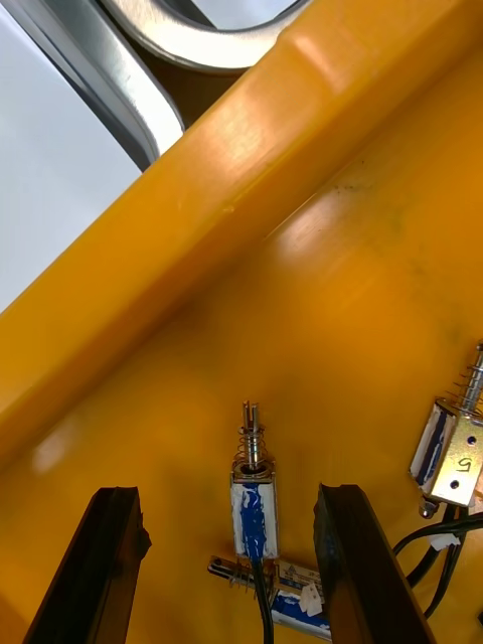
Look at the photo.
[request] Looking at this photo, what's the depth of point 327,129? Reply in plain English.
[reply] Roughly 7.0 centimeters.
[request] Would you say point 280,40 is behind point 447,291, depth-wise, from the camera's view?
[reply] No.
[request] How far into the scene is point 15,339, counting from the camera? Reply in plain English.
[reply] 7.5 centimeters or so.
[request] Which of the two, point 397,318 or point 142,140, is further from the camera? Reply in plain English.
[reply] Point 397,318 is the more distant one.
[request] Point 464,165 and point 447,291: distance? Reply in plain English.
[reply] Just about 4.1 centimeters.
[request] Let me know the depth of point 464,165. Reply in plain English.
[reply] 12.7 centimeters or so.
[request] How distant is point 142,140 from point 397,318? Reply in plain English.
[reply] 9.9 centimeters
